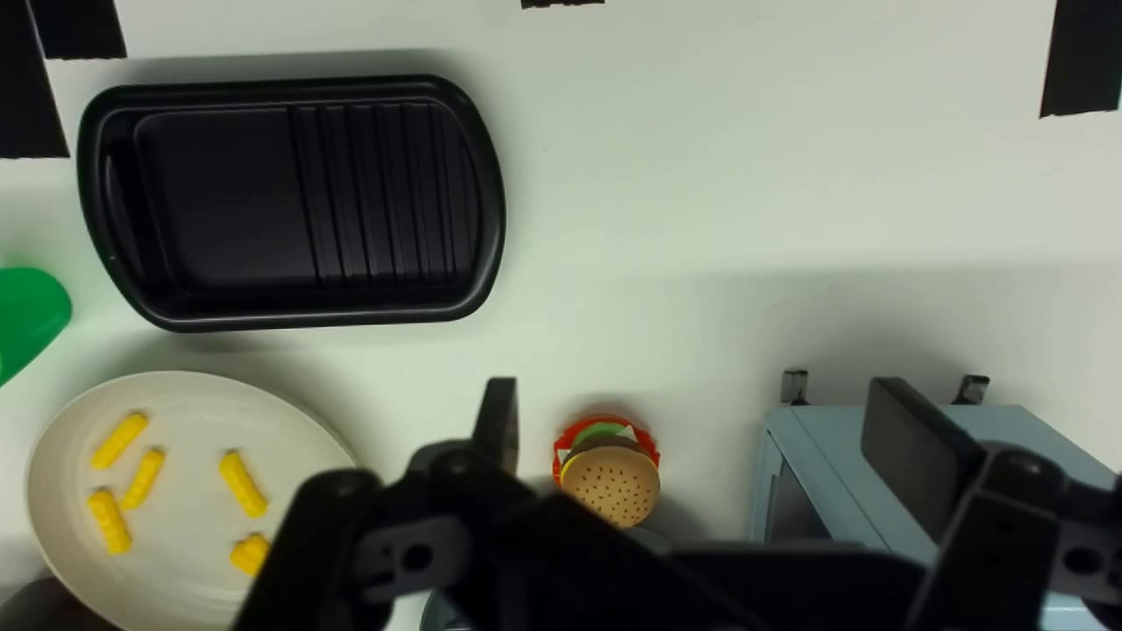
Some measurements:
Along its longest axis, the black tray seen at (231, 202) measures twenty-six centimetres.
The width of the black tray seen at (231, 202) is fifteen centimetres.
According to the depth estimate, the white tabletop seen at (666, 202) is forty-two centimetres from the camera.
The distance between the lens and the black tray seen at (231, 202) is forty-two centimetres.
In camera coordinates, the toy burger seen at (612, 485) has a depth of forty-three centimetres.
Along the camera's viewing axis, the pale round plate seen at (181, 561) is fifty-one centimetres out.
